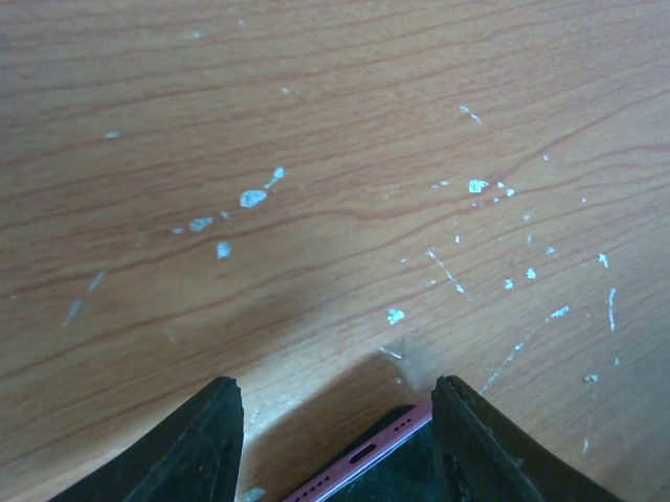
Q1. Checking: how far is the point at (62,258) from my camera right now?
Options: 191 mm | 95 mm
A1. 95 mm

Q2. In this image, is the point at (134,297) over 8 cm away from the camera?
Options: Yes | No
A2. Yes

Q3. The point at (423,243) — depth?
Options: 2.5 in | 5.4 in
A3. 5.4 in

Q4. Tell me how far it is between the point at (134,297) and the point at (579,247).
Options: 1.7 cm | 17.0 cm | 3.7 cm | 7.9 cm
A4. 17.0 cm

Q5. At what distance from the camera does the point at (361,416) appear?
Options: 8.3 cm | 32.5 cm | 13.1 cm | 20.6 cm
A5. 13.1 cm

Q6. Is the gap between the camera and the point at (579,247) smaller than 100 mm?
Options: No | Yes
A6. No

